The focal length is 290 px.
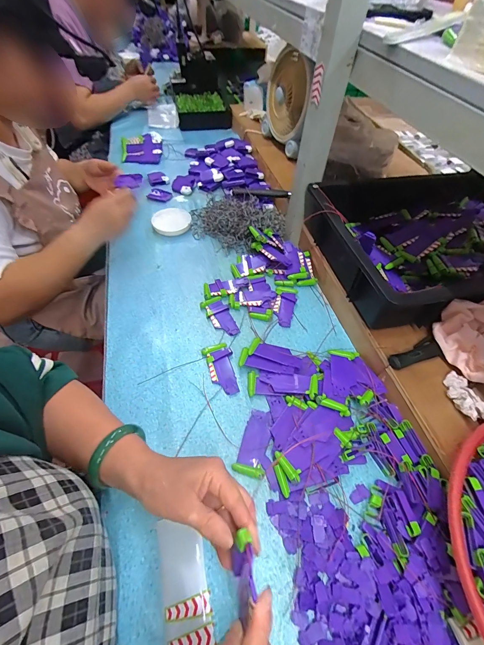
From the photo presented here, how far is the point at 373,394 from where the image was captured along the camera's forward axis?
0.435 meters

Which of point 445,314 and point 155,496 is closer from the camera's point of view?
point 155,496

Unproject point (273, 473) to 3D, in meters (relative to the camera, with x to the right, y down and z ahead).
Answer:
(0.042, 0.201, 0.387)

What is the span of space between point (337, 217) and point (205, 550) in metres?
0.509

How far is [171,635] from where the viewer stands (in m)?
0.297

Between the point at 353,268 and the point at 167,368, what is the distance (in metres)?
0.335

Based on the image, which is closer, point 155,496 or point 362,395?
point 155,496

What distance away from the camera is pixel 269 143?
885mm

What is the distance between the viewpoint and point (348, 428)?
423 mm

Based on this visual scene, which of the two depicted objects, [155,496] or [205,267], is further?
[205,267]

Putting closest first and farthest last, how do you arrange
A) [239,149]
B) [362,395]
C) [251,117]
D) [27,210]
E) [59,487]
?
[59,487]
[362,395]
[27,210]
[239,149]
[251,117]

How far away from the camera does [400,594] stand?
306mm

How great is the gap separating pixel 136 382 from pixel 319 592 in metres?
0.353

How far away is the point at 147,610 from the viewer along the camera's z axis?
311 mm

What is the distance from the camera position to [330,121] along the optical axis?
47.1 cm

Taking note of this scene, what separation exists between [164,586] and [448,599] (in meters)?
0.302

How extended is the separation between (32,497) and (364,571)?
34.5 cm

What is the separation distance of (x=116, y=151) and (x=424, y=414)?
108.5cm

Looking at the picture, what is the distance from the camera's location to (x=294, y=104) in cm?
72.0

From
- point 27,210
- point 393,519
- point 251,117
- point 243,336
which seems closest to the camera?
point 393,519

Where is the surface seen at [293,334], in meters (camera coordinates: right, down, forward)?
(0.094, 0.023, 0.529)

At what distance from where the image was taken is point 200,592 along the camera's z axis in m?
0.314

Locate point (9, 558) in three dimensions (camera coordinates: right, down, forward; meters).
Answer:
(-0.148, 0.151, 0.185)
